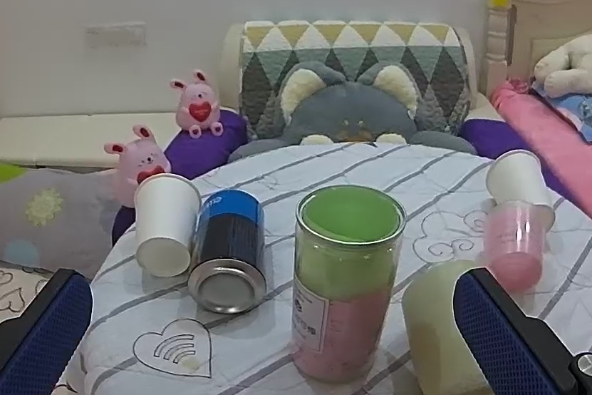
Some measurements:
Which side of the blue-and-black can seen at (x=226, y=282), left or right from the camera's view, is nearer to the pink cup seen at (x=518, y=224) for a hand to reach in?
right

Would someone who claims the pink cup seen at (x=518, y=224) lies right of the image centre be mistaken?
no

